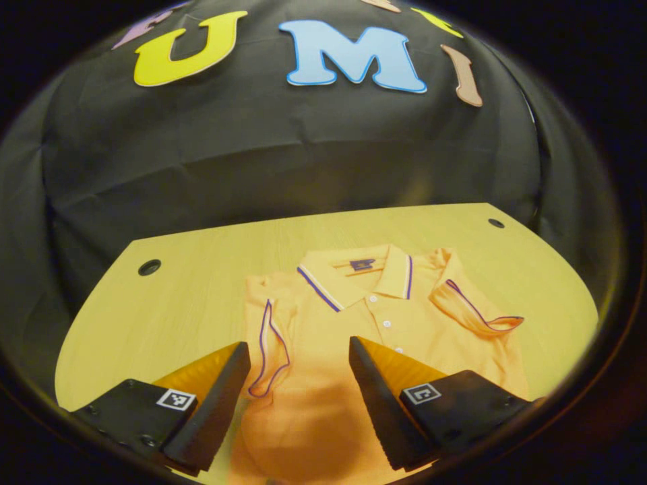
How far away does the collar at column 356, row 273 sit from the point where this was shot? (Unit: inches) 12.7
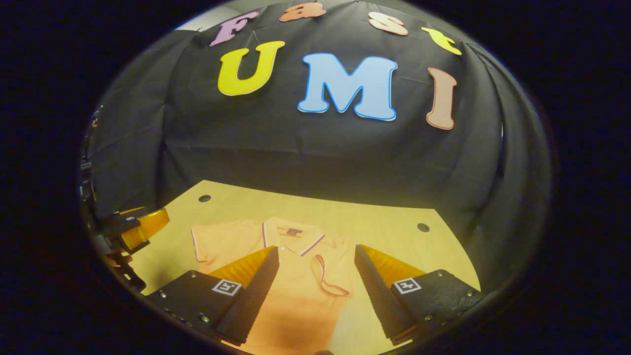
How far away does the shirt at column 291, row 296 sit from the point where this was shot? (Unit: inches) 9.2
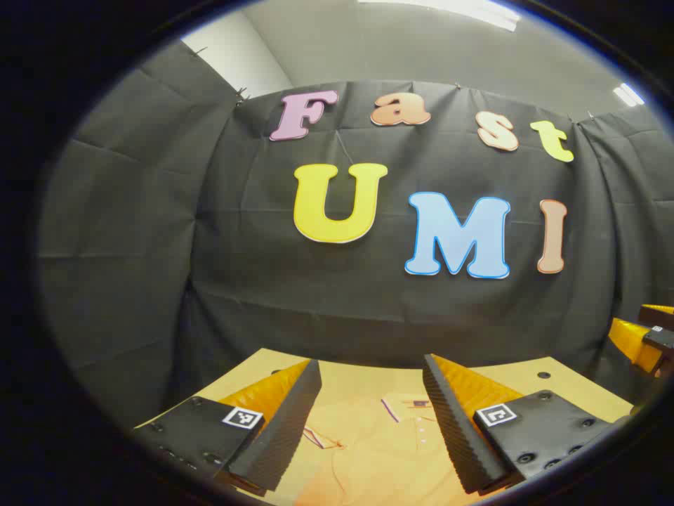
How far away does the spot at pixel column 427, row 162 sit from the point where this was shot? (Unit: inches) 30.2
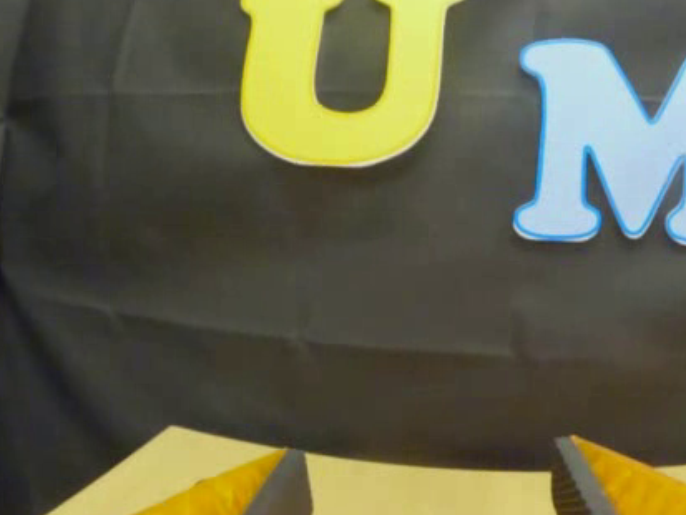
How far away does the spot at pixel column 14, row 196 sit from the point where this was shot? (Unit: inches) 35.6
